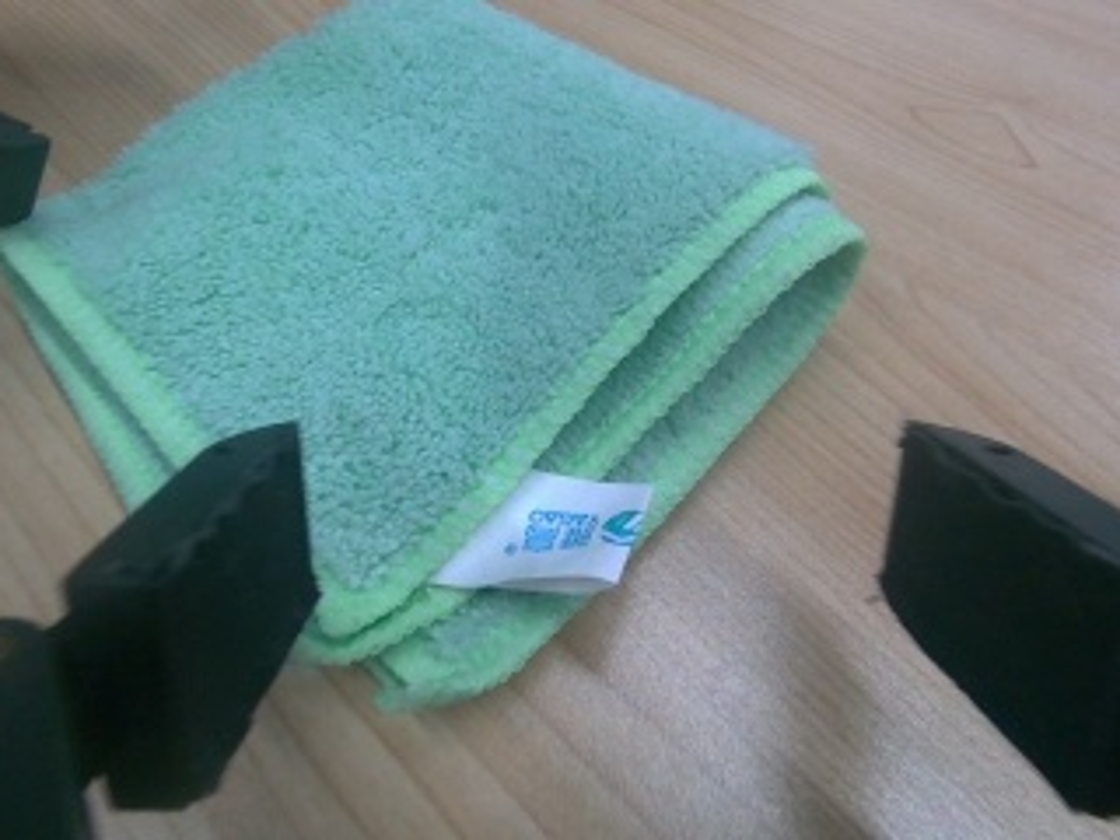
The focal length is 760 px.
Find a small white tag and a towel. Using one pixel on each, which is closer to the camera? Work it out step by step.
Small white tag: pixel (554, 540), depth ≈ 11.5 cm
Towel: pixel (446, 250), depth ≈ 14.1 cm
Comparison: 11.5 < 14.1
Closer to the camera: small white tag
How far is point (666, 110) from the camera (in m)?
0.144
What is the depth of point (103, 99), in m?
0.208
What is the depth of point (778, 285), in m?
0.123
